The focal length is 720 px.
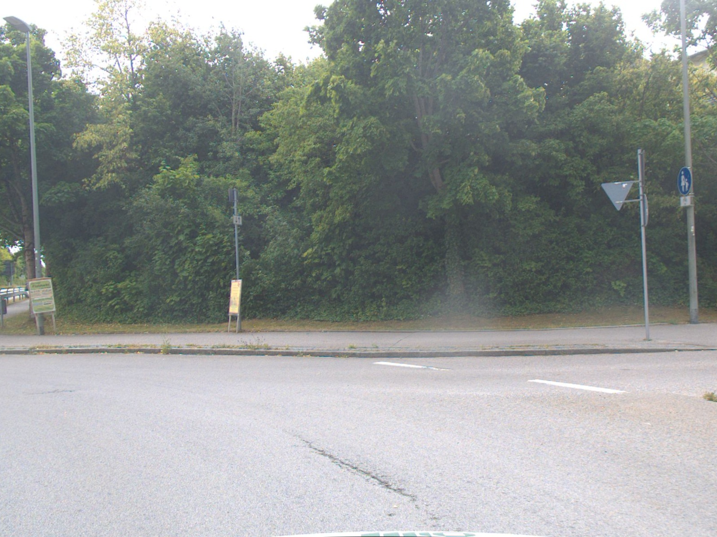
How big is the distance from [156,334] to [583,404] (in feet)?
43.0

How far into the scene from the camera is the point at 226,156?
2265 cm

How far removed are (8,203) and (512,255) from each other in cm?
2035

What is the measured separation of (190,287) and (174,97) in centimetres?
617

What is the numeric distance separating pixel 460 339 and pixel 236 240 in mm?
8269

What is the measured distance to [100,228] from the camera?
24930mm

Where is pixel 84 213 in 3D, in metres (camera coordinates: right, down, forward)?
(-9.07, -1.74, 24.19)

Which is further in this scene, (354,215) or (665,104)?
(665,104)

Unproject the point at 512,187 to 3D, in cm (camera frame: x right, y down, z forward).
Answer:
(378, -190, 1767)

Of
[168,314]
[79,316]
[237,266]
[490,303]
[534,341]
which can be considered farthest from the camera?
[79,316]

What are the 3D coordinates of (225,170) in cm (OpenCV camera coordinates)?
(-400, -281, 2187)

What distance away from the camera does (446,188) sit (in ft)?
53.1

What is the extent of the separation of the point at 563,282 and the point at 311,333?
22.2 feet

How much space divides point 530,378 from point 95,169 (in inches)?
753

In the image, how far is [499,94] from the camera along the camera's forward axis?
664 inches

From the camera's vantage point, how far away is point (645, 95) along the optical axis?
18605 millimetres

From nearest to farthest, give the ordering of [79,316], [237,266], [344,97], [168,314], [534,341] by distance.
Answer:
[534,341] < [344,97] < [237,266] < [168,314] < [79,316]

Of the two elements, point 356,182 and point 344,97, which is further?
point 356,182

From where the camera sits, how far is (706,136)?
17.6 meters

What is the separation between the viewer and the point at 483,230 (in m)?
17.6

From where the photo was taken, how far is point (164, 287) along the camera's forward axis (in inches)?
834

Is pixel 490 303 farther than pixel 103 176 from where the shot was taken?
No

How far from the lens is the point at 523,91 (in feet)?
49.7
